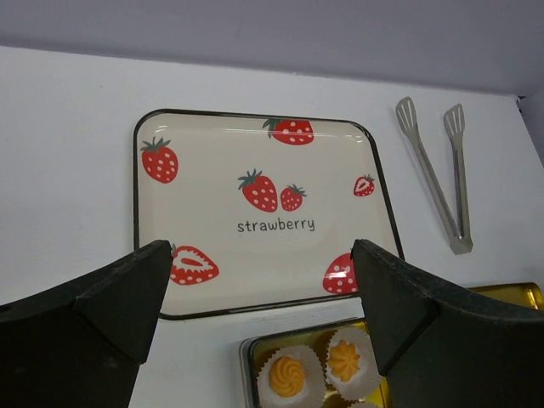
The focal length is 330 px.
Tell me how far it is between point x=527, y=111 and point x=274, y=59. [mm]
606 mm.
Of the two, point x=133, y=240 and point x=527, y=111, which one is farther back?
Point x=527, y=111.
What depth would a depth sensor at the camera report for point x=337, y=234, in mm?
465 mm.
